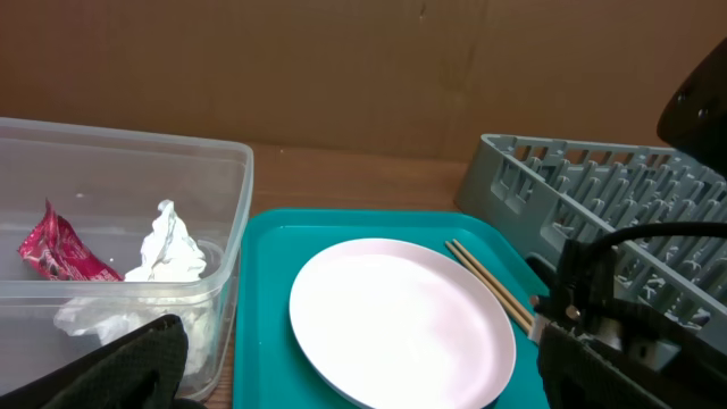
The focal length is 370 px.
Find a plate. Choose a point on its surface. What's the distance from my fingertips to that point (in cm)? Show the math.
Where the fingertips would meet: pixel (360, 336), depth ≈ 9.5 cm
Plate: pixel (402, 328), depth ≈ 31.1 cm
Ahead = object depth - fingertip depth = 31.1 - 9.5 = 21.6 cm
Right of the fingertips ≈ 3.3 cm
Down from the fingertips ≈ 7.0 cm
Total distance = sqrt(ahead^2 + right^2 + down^2) = sqrt(21.6^2 + 3.3^2 + 7.0^2) = 22.9 cm
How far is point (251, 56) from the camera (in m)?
0.524
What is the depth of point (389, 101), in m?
0.596
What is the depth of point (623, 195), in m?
0.599
